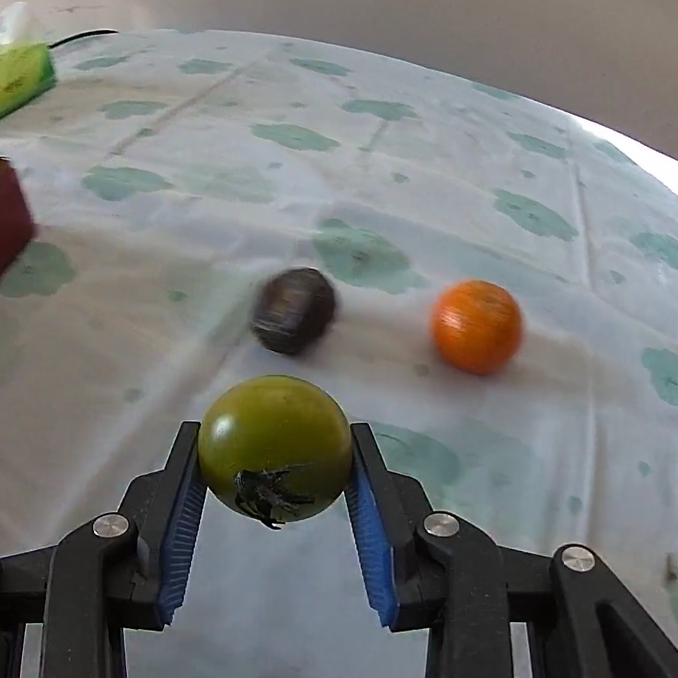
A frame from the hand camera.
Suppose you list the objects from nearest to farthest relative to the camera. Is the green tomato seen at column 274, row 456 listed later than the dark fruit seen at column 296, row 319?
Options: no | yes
no
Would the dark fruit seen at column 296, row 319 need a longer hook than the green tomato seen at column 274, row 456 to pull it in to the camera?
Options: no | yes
yes
